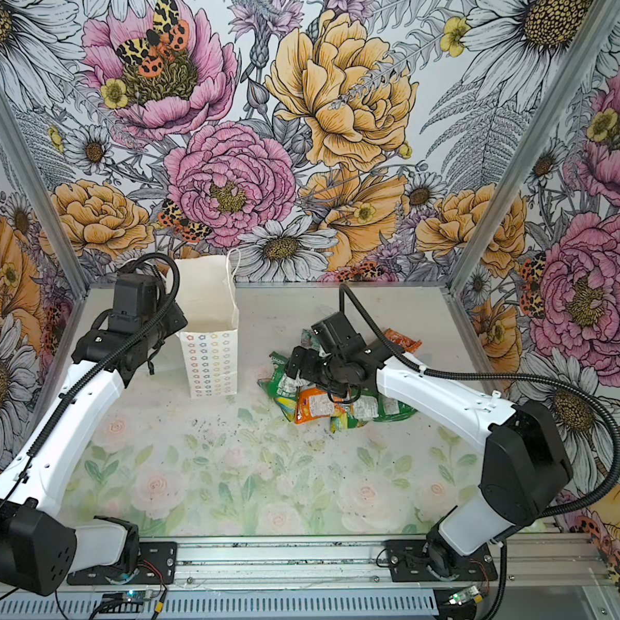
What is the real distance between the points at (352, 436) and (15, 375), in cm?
81.2
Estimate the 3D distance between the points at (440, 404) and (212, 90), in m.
0.770
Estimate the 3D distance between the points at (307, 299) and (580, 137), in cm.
73.1
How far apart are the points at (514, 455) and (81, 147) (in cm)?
102.9
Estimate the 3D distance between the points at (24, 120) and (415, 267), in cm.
112.7
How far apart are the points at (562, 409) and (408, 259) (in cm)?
55.9
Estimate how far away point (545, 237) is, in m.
0.899
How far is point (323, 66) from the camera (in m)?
0.819
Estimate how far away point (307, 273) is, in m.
1.249
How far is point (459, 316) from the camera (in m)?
1.207
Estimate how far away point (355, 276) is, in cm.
126.5
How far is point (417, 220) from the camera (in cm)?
109.9
